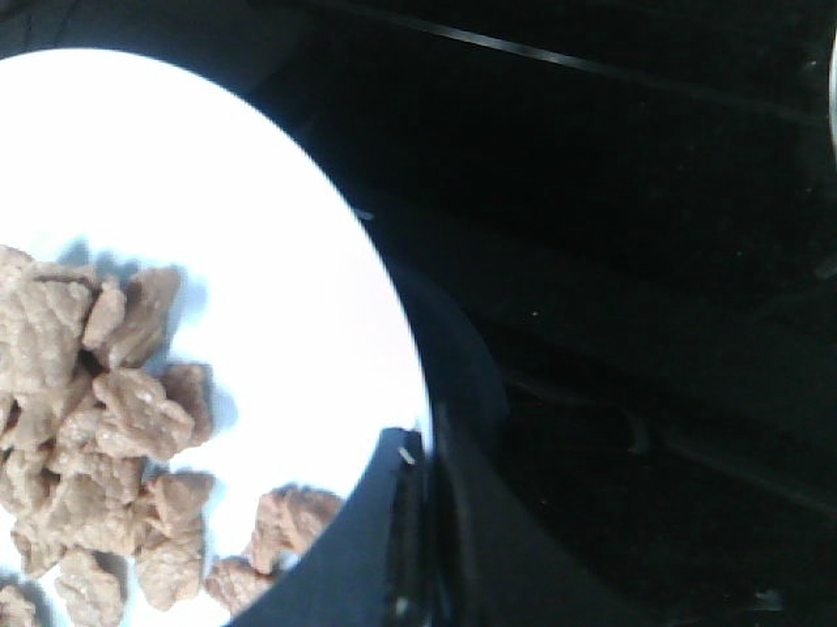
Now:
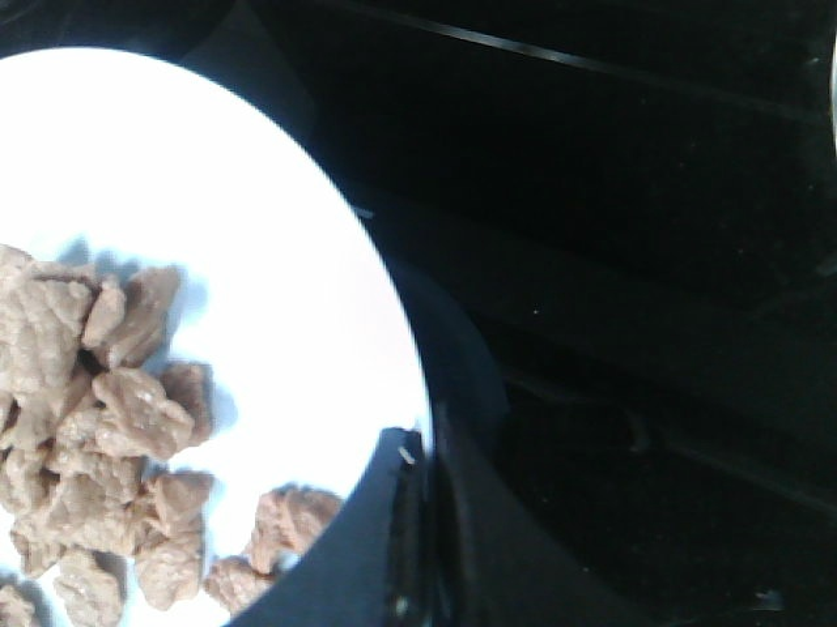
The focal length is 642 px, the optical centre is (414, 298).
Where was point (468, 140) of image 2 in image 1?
[468, 141]
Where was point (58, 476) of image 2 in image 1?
[58, 476]
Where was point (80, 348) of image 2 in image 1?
[80, 348]
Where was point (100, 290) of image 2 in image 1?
[100, 291]
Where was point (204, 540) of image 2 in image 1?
[205, 540]
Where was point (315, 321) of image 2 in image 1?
[317, 324]
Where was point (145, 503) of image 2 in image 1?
[146, 503]
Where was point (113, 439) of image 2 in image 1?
[113, 440]
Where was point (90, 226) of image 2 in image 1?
[90, 228]
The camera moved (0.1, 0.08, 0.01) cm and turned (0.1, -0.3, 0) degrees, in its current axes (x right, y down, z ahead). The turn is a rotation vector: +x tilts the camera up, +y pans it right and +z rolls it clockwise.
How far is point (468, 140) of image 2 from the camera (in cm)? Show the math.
In image 1: (468, 141)
Lens distortion: small
Corrected for the turn = (468, 141) rotated by (-0.1, 0.3, 0) degrees = (471, 142)
Parallax in x = 471 - 468 = 3 px, too small to triangulate
Depth: about 19.8 cm
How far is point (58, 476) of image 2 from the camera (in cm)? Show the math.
In image 1: (58, 476)
Lens distortion: small
Corrected for the turn = (58, 476) rotated by (-0.1, 0.3, 0) degrees = (62, 477)
Parallax in x = 62 - 58 = 4 px, too small to triangulate
Depth: about 15.0 cm
